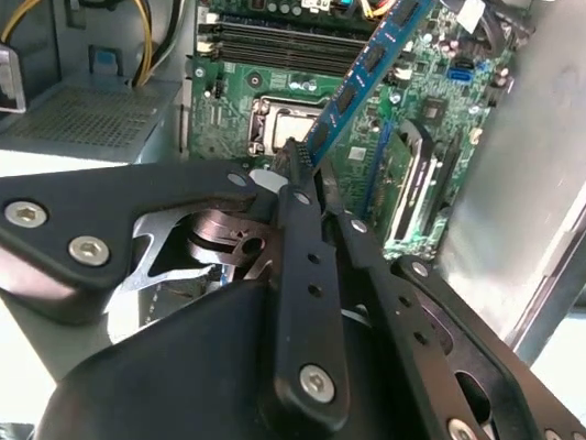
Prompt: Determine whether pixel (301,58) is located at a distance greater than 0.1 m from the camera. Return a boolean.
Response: True

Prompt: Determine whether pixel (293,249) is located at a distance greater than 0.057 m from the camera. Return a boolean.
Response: True

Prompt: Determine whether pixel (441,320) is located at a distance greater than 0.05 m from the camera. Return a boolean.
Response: True

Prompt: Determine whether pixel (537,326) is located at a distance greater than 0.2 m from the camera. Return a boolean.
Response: True

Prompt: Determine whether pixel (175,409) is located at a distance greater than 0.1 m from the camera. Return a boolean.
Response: False

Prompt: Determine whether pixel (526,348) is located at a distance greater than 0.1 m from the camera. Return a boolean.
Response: True

